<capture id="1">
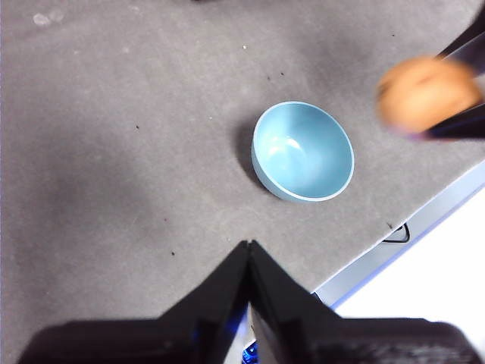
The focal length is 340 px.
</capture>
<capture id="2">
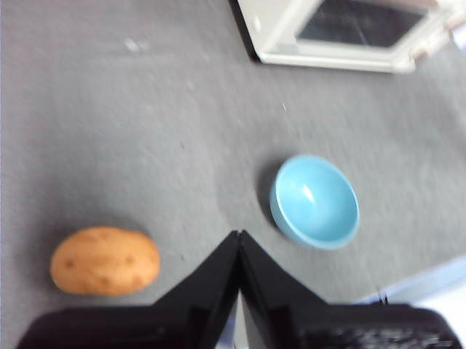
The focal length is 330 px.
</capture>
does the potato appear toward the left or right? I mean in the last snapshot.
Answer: left
